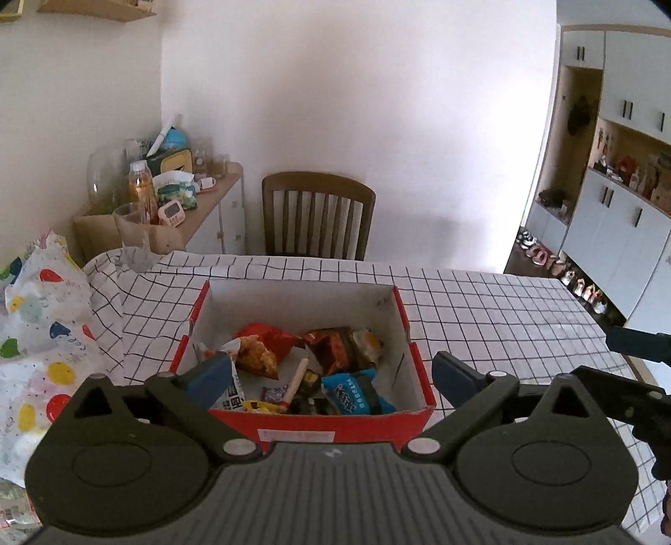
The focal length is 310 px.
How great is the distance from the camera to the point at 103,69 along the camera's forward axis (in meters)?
0.56

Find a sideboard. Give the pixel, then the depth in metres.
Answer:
(222,184), 0.994 metres

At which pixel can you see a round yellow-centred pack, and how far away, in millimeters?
[367,343], 436 millimeters

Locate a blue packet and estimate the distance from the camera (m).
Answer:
(355,397), 0.323 m

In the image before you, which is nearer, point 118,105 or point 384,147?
point 118,105

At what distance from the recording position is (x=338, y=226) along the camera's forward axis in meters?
1.19

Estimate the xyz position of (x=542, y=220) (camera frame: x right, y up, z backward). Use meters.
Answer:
(1.961, 0.556, -2.418)

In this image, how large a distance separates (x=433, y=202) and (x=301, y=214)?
0.54m

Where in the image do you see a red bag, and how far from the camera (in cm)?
(268, 335), 39.4 cm

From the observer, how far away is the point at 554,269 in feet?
7.00

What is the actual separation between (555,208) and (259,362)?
2906mm

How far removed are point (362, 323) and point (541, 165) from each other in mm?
2934

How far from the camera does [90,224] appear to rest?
1.936 ft

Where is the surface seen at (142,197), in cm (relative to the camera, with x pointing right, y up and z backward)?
(-44.1, 19.2, -61.6)

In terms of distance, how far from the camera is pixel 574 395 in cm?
6.4

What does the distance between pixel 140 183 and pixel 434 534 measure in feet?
2.56

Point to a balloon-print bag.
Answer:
(37, 328)

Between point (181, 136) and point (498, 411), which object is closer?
point (498, 411)

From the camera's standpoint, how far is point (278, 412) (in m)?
0.34

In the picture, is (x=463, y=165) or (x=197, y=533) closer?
(x=197, y=533)

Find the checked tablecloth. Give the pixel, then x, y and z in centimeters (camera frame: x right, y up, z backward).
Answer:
[503,319], at (33.4, -7.7, -54.4)

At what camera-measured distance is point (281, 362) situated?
1.411 ft

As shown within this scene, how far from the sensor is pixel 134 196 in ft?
2.00
